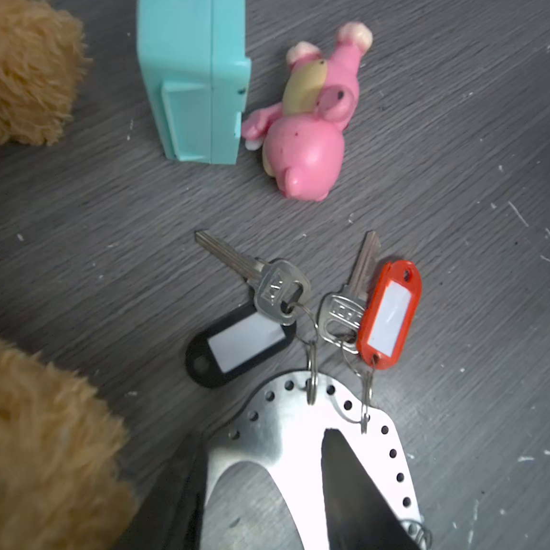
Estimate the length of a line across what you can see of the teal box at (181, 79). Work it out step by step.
True span ≈ 2.9 cm
Opposite edges: (142, 79), (249, 79)
Apparent span = 249 - 142 = 107 px
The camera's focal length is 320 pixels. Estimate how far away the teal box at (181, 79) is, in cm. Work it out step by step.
Depth = focal length × true span / apparent span = 320 × 2.9 / 107 = 8.7 cm
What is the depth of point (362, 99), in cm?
16.2
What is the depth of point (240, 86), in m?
0.091
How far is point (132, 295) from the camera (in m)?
0.128
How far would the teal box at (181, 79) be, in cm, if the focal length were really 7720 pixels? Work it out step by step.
Depth = focal length × true span / apparent span = 7720 × 2.9 / 107 = 209.2 cm
